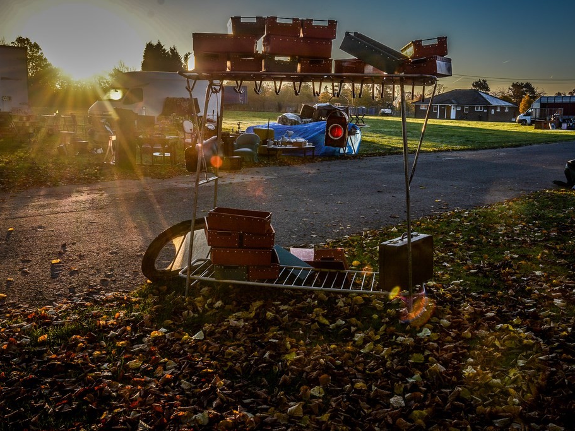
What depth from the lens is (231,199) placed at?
11641 millimetres

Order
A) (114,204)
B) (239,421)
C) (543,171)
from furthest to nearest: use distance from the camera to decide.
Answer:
(543,171)
(114,204)
(239,421)

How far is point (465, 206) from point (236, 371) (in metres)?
8.65

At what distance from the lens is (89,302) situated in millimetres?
5608

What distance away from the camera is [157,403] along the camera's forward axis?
376cm

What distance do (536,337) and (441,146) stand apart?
81.9ft

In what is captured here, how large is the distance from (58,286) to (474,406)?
495 cm

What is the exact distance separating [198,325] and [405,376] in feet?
7.17

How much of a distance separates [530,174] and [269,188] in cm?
989

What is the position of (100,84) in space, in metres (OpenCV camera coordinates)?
(-28.15, -19.63, 72.61)

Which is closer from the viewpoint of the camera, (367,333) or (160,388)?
(160,388)

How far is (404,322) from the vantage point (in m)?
5.13

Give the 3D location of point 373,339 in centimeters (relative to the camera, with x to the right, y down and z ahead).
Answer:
(86, 124, 480)

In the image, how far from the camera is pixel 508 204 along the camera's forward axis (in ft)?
37.9

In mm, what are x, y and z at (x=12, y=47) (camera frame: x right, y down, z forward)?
(-14800, -9066, 26025)

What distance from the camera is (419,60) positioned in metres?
4.71

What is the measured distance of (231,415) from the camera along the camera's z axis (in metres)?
3.64

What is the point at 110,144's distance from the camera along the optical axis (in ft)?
59.6

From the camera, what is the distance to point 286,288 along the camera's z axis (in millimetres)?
5711

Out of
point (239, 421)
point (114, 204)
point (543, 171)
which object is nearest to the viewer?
point (239, 421)

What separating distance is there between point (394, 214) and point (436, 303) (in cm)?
484

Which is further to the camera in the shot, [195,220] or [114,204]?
[114,204]

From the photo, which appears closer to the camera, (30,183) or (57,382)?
(57,382)
